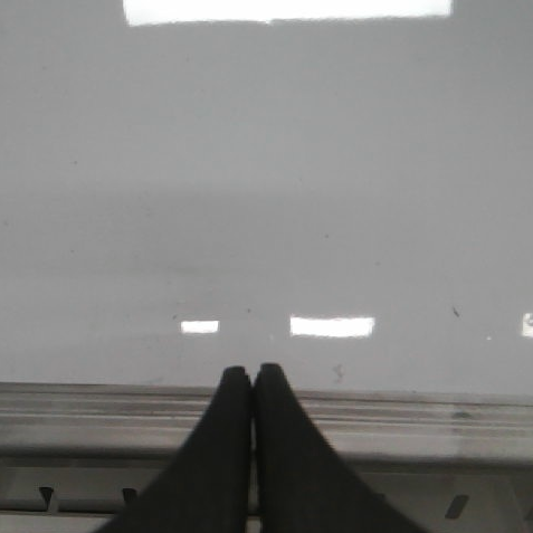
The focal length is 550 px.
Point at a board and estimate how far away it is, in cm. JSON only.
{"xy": [248, 189], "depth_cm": 16.8}
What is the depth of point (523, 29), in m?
0.170
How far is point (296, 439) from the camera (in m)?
0.082
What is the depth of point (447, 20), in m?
0.170
